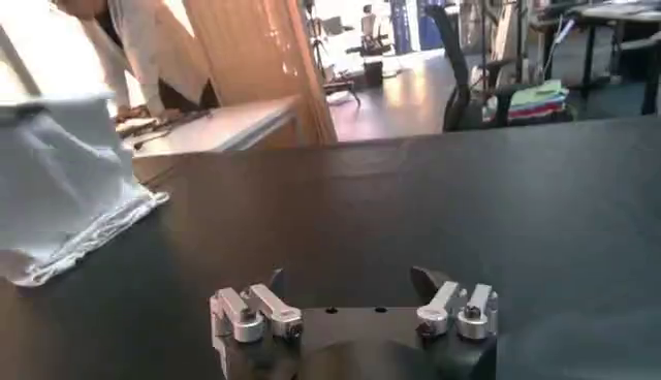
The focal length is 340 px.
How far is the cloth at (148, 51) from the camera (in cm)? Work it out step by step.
True span ≈ 46.3 cm
Opposite edges: (104, 70), (191, 35)
Span in pixels = √((191 - 104)² + (70 - 35)²) = 94 px
Depth = focal length × true span / span in pixels = 340 × 46.3 / 94 = 167.5 cm
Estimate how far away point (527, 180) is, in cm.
41.3
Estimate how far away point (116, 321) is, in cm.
35.5
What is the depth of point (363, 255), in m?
0.359
